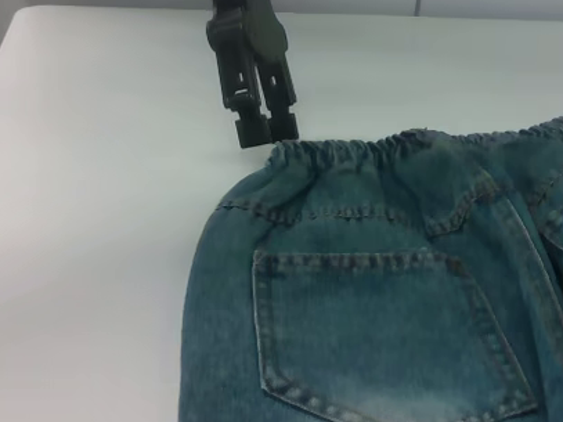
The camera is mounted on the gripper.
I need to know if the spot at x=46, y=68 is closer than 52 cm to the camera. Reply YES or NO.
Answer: NO.
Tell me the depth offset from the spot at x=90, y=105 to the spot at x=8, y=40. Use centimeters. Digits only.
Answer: 11.6
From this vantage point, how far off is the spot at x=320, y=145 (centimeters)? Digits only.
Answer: 52.5
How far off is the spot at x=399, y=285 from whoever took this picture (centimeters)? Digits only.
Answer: 43.2
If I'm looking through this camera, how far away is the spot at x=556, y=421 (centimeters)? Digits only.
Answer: 34.2
